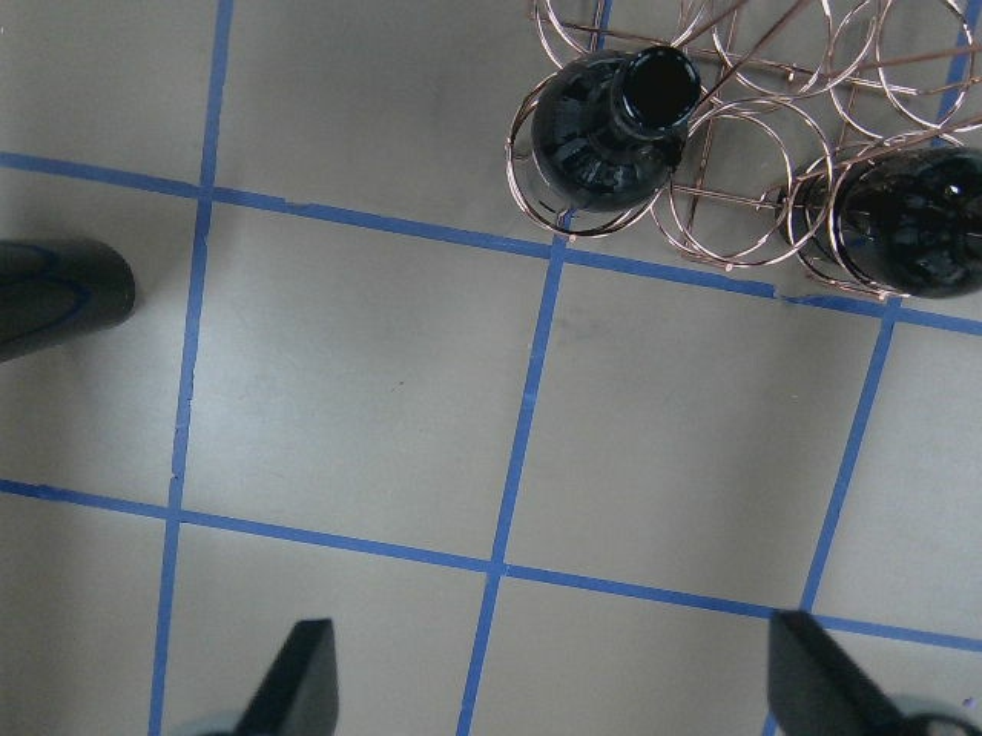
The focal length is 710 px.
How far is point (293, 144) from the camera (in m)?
0.474
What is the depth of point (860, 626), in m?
0.539
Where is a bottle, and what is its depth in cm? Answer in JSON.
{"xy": [588, 141], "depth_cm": 30.2}
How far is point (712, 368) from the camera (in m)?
0.501
